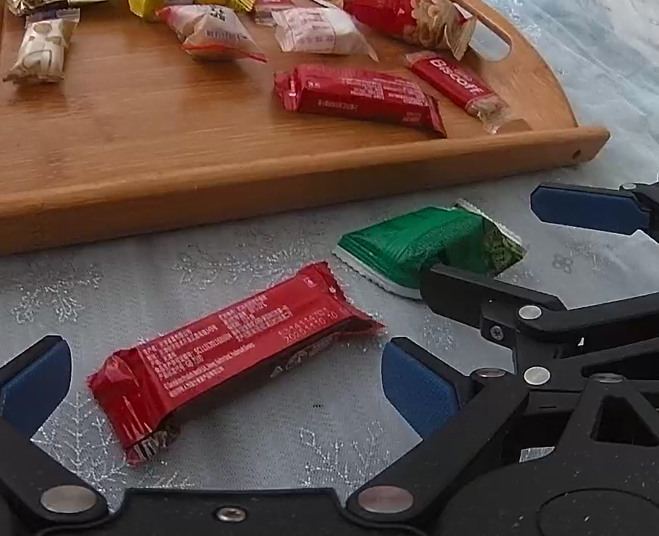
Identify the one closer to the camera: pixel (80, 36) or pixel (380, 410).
pixel (380, 410)
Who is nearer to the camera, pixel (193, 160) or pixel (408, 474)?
It looks like pixel (408, 474) is nearer.
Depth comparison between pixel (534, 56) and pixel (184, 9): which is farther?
Pixel (534, 56) is the farther one.
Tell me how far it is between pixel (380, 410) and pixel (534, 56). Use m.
It's about 0.255 metres.
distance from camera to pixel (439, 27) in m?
It's roughly 0.309 metres from the lens.
